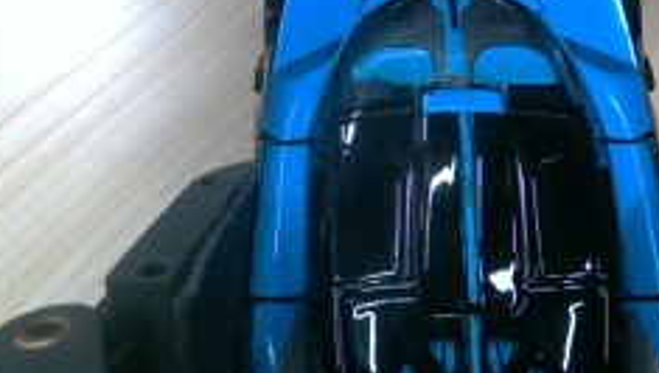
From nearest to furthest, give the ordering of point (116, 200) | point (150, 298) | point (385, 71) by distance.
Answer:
point (150, 298)
point (385, 71)
point (116, 200)

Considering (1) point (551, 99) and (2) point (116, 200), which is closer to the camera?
(1) point (551, 99)

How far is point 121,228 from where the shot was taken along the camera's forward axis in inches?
7.41

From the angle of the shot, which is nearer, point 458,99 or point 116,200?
point 458,99

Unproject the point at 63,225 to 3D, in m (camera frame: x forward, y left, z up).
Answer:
(0.190, 0.078, -0.011)

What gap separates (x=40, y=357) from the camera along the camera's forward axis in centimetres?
6.2

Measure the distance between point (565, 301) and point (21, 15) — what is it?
0.225 m

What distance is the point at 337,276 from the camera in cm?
7.9

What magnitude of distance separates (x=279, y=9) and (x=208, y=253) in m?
0.042

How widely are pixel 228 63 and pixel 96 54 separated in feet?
0.153

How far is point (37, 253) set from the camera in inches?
7.35

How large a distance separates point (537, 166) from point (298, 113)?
3.4 centimetres

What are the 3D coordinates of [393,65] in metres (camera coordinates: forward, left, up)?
(0.086, -0.009, 0.017)

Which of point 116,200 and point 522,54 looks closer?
point 522,54

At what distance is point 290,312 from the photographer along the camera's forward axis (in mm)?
82

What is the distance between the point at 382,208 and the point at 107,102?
15.7 centimetres

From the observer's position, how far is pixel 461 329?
0.073 metres

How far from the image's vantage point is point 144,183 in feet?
0.639

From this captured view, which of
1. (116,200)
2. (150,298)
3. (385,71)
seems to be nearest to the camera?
(150,298)

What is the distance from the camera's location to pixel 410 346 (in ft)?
0.243

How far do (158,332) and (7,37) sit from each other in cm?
19.9

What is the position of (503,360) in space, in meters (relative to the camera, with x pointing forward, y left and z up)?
(0.072, -0.021, -0.021)

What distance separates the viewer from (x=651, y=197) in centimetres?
7.8
